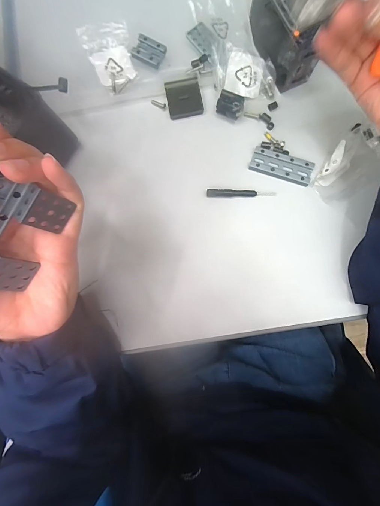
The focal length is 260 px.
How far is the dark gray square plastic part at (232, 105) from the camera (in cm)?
27.6
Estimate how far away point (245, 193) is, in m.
0.27
